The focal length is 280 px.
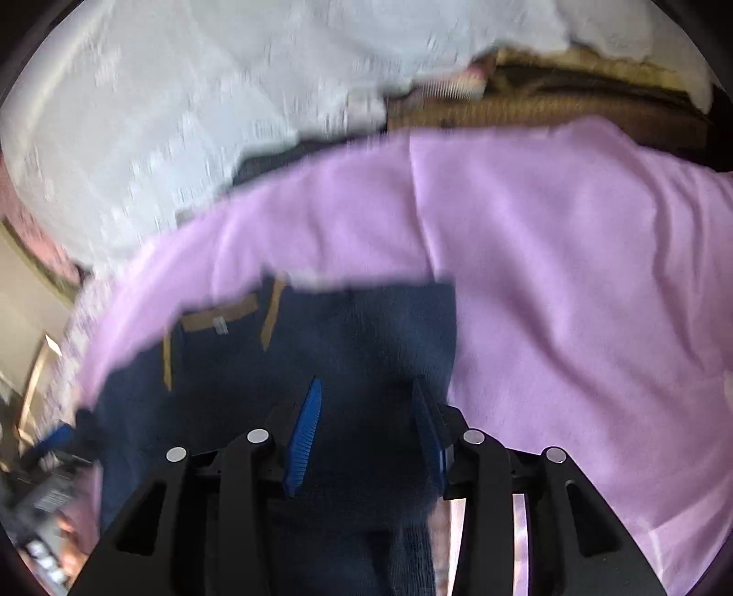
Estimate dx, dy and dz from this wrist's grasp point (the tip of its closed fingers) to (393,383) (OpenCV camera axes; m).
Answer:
(0.012, 0.001, 0.020)

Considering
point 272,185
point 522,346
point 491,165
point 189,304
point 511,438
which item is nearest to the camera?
point 511,438

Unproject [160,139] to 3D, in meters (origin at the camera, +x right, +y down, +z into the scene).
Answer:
(-0.406, -0.338, 0.358)

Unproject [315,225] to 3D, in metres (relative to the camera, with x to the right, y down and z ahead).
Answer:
(-0.047, -0.078, 0.239)

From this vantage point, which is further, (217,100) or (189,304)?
(217,100)

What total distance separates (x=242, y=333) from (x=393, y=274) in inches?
5.26

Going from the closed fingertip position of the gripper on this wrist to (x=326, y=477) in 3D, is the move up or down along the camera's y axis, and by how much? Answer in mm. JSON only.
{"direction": "down", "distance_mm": 48}

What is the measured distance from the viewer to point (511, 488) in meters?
0.05

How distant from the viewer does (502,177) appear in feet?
0.58

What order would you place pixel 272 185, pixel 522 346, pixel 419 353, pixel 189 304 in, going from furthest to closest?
pixel 272 185
pixel 189 304
pixel 419 353
pixel 522 346

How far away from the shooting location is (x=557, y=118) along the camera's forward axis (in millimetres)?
268

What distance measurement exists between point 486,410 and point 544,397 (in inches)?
1.18

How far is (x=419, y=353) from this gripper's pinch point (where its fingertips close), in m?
0.04

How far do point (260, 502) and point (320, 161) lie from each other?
318mm

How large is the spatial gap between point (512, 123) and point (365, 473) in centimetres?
44.1

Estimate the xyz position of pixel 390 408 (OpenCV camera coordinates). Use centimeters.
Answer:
(1.1, 4.9, 14.2)

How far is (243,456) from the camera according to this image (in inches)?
2.59

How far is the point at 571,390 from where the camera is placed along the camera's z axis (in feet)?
0.36

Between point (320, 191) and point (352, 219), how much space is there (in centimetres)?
6.1

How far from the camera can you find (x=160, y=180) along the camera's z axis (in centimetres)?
43.0

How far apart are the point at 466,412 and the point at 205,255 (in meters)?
0.33

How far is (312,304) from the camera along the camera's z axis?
0.20m

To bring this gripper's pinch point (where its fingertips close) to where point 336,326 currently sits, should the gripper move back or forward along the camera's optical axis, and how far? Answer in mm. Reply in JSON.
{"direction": "forward", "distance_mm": 52}

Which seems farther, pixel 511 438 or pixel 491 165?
pixel 491 165

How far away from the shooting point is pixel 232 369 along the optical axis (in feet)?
0.67

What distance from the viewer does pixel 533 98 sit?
0.27 meters

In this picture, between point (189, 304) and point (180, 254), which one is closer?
point (189, 304)
